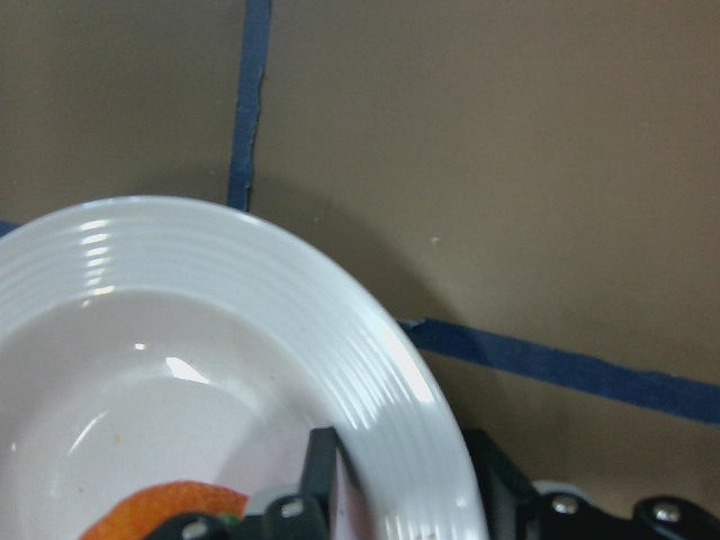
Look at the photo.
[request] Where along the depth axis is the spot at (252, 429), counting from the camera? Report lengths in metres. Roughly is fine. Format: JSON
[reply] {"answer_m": 0.17}
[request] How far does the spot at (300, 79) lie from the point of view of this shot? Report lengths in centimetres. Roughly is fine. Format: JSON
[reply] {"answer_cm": 16}
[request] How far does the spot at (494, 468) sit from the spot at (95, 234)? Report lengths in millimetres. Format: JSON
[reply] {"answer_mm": 131}
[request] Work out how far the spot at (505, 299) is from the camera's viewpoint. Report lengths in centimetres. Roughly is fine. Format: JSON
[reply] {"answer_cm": 14}
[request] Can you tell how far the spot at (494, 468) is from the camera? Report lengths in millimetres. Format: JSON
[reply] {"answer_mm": 130}
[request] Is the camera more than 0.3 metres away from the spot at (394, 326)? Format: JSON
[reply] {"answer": false}
